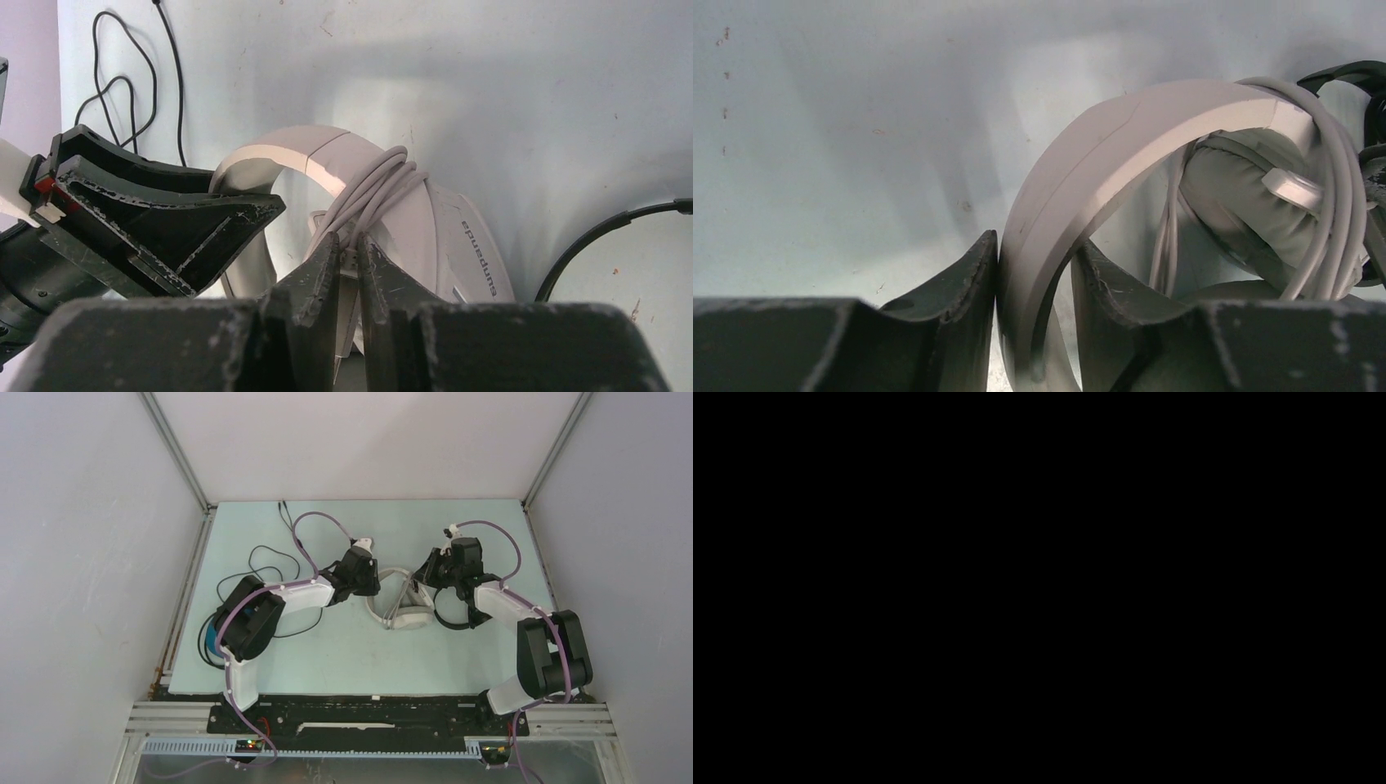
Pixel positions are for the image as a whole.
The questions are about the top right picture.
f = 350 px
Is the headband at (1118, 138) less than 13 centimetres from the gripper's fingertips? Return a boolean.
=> True
